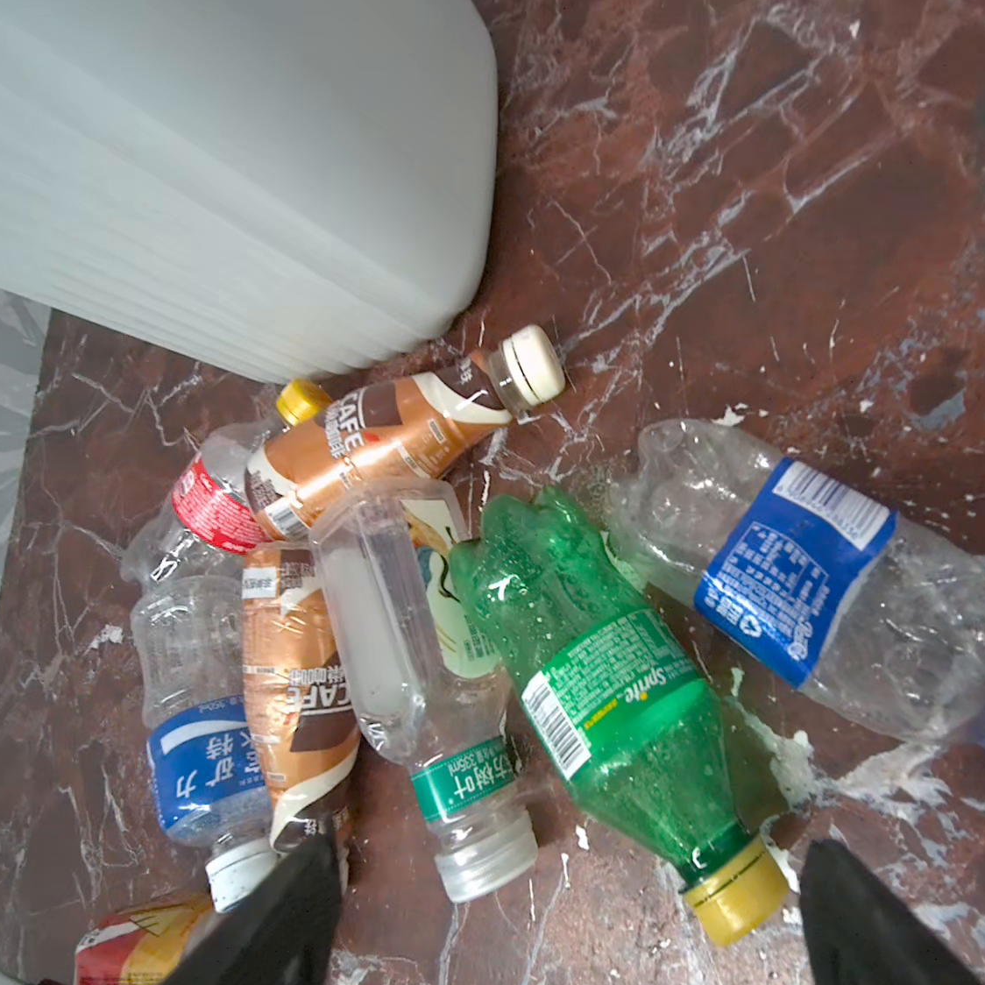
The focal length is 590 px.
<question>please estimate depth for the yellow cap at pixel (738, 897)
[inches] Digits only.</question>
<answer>7.0</answer>
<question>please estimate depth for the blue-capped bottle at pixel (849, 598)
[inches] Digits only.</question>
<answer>7.4</answer>
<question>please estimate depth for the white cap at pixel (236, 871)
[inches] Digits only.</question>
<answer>11.1</answer>
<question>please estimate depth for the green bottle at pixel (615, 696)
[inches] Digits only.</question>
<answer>7.5</answer>
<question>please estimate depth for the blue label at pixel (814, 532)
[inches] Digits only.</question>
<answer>7.3</answer>
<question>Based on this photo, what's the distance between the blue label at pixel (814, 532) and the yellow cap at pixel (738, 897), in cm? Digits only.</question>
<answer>10.6</answer>
